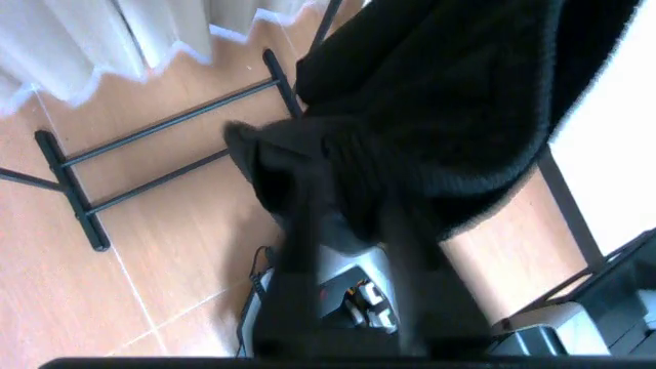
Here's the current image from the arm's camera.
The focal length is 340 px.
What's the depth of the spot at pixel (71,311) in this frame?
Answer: Around 96.1 centimetres.
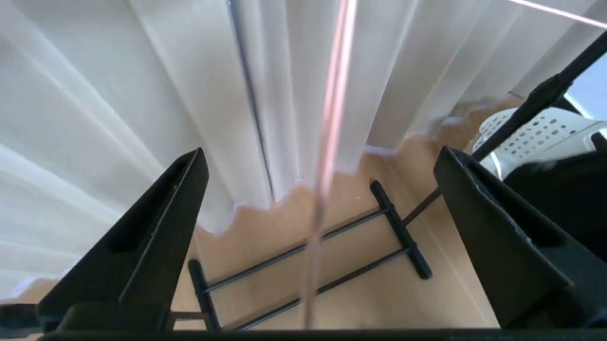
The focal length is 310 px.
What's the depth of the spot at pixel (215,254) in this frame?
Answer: Around 115.1 centimetres.
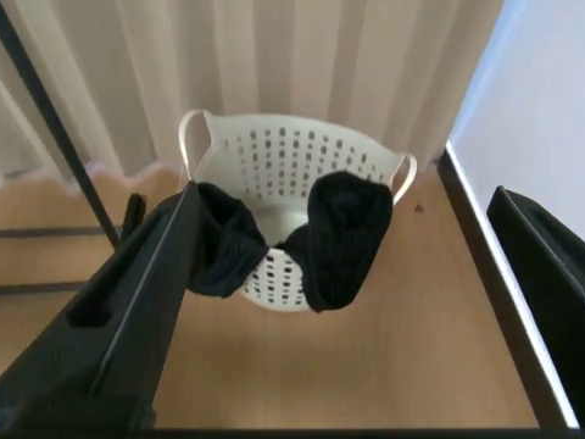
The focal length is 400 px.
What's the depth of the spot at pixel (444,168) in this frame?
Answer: Around 120.2 centimetres.
